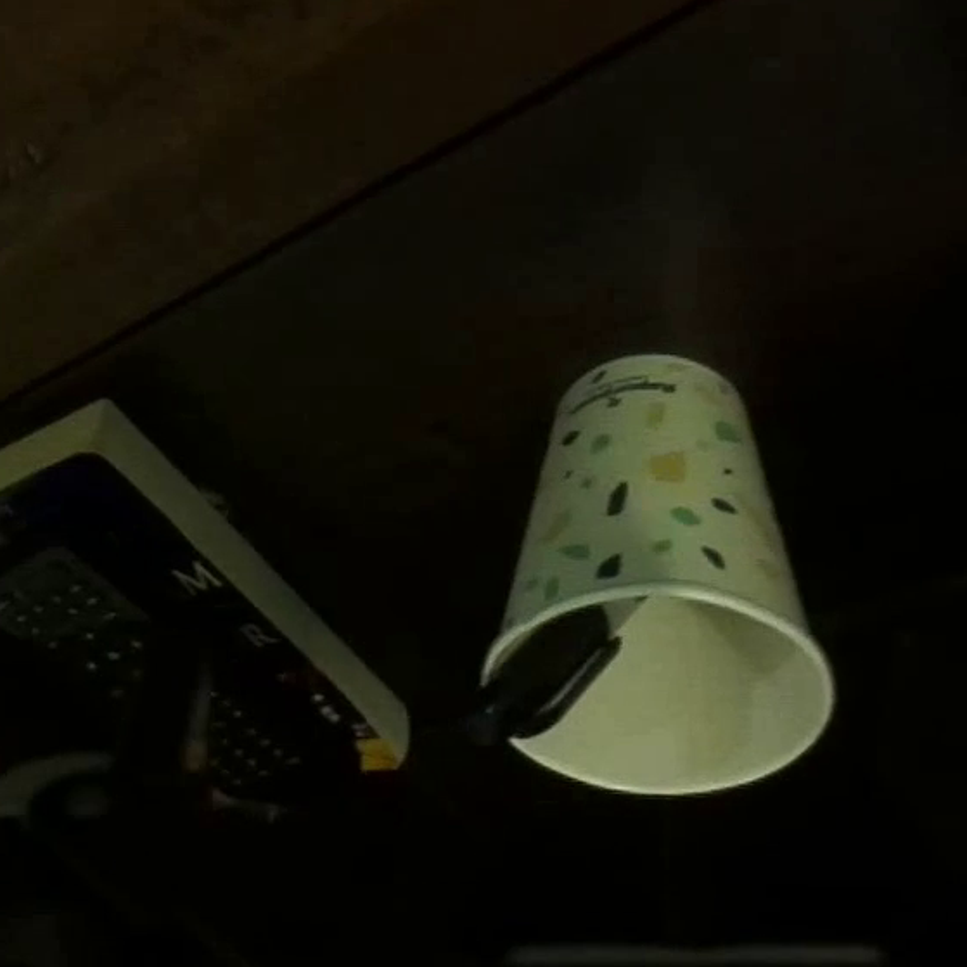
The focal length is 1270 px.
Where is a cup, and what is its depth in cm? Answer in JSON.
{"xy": [656, 535], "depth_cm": 32.6}
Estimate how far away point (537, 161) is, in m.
0.35
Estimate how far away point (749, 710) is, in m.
0.36
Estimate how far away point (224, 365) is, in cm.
42.9
